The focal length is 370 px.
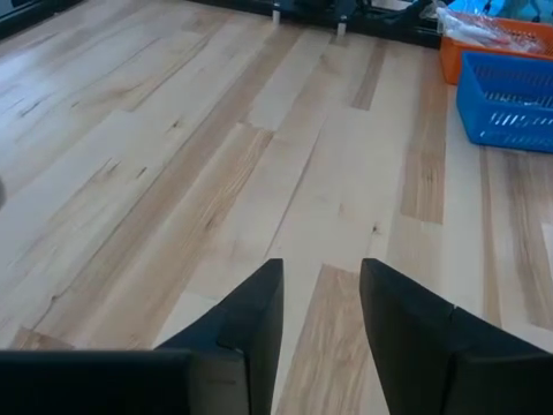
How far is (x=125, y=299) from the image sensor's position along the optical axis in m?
0.261

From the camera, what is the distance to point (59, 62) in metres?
0.479

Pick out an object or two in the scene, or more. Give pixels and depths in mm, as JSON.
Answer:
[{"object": "blue bin", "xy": [533, 110], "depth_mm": 356}, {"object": "orange bin", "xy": [451, 58], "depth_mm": 468}]

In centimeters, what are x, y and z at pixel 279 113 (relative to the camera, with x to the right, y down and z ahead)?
(0.4, -10.6, 42.4)

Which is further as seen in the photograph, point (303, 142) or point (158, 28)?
point (158, 28)

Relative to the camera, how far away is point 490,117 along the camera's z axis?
37.4cm

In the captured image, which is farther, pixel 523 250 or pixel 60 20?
pixel 60 20

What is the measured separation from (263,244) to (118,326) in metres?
0.116

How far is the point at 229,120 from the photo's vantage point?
0.411m

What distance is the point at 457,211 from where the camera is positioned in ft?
1.084

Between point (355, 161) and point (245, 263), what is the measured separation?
160 millimetres

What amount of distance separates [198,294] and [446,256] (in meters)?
0.196

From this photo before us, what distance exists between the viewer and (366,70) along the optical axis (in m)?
0.508

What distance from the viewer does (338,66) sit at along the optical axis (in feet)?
1.679

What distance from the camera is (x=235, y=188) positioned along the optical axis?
0.340 metres

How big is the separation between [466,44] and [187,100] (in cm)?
34.3

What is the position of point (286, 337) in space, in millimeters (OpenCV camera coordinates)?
(7, 86, 246)
